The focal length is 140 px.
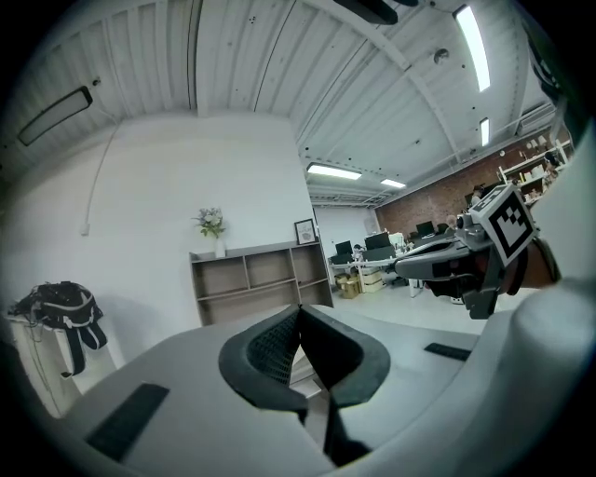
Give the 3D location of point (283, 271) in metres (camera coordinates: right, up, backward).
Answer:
(-0.119, -0.263, -1.056)

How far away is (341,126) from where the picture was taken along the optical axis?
6.167 feet

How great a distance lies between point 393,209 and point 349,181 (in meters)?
3.095

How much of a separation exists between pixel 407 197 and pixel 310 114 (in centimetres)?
537.6

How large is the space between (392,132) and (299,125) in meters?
1.846

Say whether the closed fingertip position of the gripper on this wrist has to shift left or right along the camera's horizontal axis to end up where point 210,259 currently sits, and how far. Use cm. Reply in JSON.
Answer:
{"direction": "left", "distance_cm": 52.7}

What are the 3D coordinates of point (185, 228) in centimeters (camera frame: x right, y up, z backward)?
(-78.7, 6.0, -82.4)

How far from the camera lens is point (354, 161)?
293.7cm

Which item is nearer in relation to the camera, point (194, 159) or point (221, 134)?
point (194, 159)

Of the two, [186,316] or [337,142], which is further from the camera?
[337,142]

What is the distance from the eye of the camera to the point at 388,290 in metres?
2.974

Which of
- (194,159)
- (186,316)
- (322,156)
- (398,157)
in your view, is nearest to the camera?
(186,316)

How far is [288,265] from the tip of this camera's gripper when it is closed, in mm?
958

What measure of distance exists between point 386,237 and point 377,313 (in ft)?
5.218

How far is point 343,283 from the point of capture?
340.0 centimetres

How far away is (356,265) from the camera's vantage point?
136.21 inches

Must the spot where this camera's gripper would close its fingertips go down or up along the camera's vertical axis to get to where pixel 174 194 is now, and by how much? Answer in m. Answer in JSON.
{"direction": "up", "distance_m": 0.376}

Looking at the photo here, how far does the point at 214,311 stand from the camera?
787 millimetres

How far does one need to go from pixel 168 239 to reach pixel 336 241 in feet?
14.679

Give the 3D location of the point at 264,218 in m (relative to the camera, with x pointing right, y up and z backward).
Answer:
(-0.270, 0.150, -1.089)

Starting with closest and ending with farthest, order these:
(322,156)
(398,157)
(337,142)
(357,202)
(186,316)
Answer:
1. (186,316)
2. (337,142)
3. (322,156)
4. (398,157)
5. (357,202)

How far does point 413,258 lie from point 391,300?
3.026m

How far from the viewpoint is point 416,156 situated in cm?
284.2

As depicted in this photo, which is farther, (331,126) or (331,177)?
(331,177)

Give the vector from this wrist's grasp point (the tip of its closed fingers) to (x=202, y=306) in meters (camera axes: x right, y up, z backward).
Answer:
(-0.608, -0.375, -0.615)

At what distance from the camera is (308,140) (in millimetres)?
2116

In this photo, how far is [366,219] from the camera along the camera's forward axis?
17.701ft
